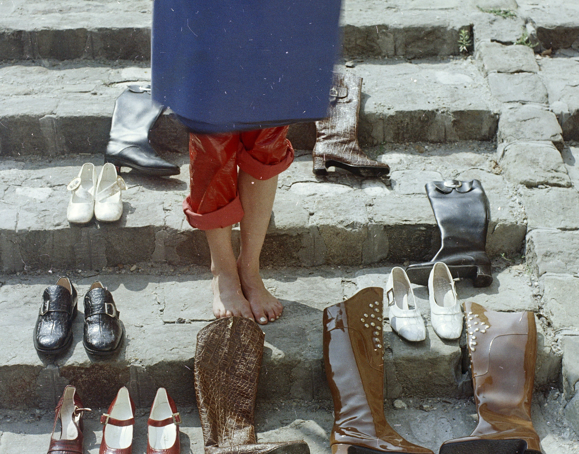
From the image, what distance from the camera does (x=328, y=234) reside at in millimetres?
3014

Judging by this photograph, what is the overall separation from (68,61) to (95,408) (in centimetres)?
224

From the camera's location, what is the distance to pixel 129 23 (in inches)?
155

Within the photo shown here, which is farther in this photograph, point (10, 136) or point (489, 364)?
point (10, 136)

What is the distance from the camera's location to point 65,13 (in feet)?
13.3

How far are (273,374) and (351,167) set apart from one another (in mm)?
1175

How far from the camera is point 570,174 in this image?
3455 millimetres

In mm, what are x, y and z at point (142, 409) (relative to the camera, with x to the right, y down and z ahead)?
(-574, 713, 2568)

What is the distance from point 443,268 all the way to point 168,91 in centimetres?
141

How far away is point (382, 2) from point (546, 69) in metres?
1.13

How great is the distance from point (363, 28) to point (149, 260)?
2.02 metres

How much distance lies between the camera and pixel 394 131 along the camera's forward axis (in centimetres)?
359

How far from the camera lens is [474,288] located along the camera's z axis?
2.91 metres

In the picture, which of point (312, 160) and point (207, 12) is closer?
point (207, 12)

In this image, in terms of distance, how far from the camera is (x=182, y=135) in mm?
3459

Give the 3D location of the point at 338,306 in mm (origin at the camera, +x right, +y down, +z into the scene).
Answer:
(192, 310, 2603)

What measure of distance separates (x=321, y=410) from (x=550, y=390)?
0.91 meters

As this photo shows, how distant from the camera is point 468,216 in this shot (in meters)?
3.00

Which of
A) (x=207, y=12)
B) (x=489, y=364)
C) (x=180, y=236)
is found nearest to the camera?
(x=207, y=12)

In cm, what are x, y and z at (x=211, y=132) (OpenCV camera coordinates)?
(-25, -31, 214)

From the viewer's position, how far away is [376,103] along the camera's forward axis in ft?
11.8

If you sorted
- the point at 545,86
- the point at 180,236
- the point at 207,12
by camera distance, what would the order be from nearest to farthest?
1. the point at 207,12
2. the point at 180,236
3. the point at 545,86
